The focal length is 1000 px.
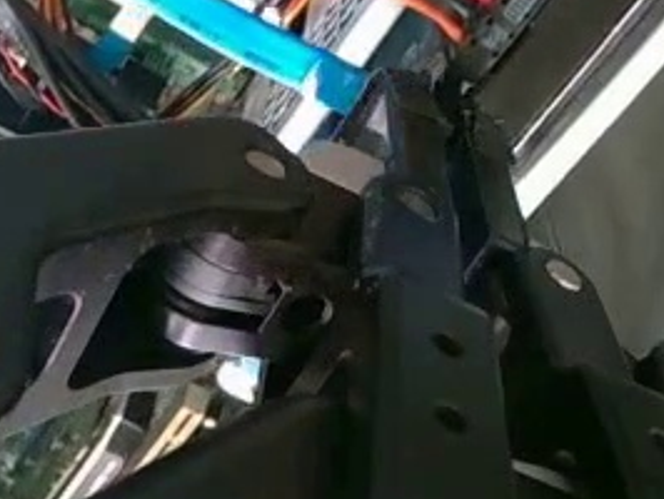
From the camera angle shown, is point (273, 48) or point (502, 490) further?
point (273, 48)

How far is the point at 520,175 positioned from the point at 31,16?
0.141 metres

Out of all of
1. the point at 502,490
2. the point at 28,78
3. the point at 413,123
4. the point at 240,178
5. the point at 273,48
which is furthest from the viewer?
the point at 28,78

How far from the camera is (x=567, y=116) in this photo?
165mm

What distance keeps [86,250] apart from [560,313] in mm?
56

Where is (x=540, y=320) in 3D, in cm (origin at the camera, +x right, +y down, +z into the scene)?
(2.4, 0.8, 11.4)

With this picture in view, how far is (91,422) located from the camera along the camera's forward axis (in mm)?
329

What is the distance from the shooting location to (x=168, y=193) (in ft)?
0.324

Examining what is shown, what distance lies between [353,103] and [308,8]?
7.9 centimetres

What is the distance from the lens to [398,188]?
120mm

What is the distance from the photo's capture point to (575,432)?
0.097m

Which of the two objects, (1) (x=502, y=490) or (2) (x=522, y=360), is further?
(2) (x=522, y=360)

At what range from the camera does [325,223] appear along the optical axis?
0.380 feet

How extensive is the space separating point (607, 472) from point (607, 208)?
7.50 inches

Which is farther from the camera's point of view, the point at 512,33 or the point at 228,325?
the point at 512,33

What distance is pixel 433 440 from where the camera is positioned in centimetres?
7.9

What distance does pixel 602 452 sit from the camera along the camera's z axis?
0.091 meters

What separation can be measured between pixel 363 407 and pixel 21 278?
2.9 cm

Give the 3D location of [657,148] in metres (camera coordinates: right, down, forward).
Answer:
(0.087, -0.027, 0.260)

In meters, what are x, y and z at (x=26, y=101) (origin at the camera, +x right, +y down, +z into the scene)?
(-0.082, -0.040, 0.267)

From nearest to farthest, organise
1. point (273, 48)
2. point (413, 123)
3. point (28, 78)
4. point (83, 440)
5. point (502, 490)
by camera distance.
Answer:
point (502, 490) → point (413, 123) → point (273, 48) → point (28, 78) → point (83, 440)

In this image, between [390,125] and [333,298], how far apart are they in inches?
1.59

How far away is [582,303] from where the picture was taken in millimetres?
120
